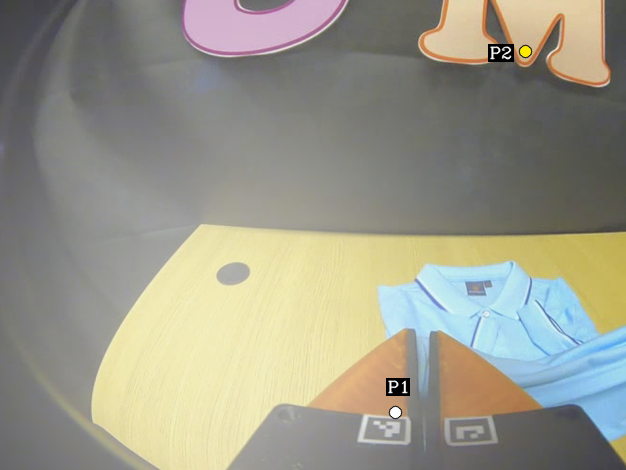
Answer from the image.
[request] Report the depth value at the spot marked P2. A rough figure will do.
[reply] 25cm.
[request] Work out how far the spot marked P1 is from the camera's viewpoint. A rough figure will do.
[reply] Estimated at 8cm.
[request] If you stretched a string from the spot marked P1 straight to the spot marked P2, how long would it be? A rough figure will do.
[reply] I get 44cm.
